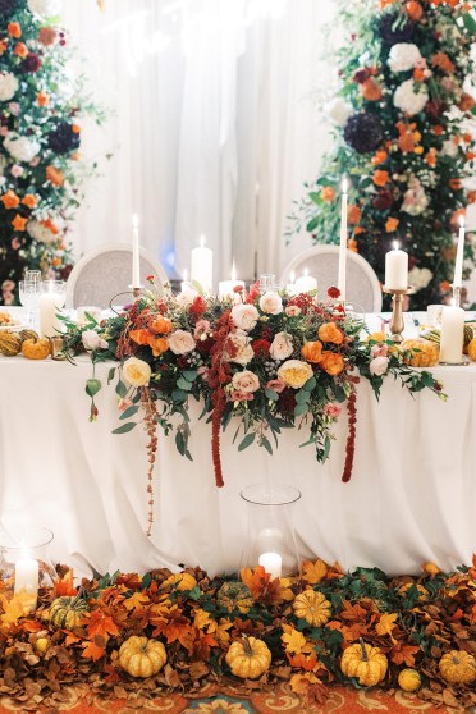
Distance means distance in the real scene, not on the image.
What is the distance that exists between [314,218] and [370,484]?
2.61 meters

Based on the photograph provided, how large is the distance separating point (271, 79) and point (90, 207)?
1.22 meters

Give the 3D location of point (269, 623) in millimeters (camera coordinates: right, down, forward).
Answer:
(87, 740, 2587)

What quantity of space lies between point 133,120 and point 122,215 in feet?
1.71

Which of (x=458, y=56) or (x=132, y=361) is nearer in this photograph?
(x=132, y=361)

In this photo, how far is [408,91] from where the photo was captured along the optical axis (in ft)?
15.2

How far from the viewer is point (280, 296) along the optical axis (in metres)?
2.68

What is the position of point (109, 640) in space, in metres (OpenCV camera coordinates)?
(-0.34, 0.76, 2.49)

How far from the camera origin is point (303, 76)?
202 inches

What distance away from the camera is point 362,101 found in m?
4.79

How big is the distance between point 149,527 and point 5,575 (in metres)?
0.42

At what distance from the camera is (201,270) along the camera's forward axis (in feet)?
9.79

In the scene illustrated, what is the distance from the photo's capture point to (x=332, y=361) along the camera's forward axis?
8.27 ft

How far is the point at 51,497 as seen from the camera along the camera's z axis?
2738mm

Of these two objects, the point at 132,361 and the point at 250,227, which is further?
the point at 250,227

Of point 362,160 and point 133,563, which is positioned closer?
point 133,563

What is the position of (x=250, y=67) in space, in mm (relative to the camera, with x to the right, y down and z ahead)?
(67, -1591, 5115)

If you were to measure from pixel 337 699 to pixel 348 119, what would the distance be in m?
3.21

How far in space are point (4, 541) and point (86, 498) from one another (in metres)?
0.26

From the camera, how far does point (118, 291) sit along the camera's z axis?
12.6ft

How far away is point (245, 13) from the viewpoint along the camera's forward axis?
5.05 meters
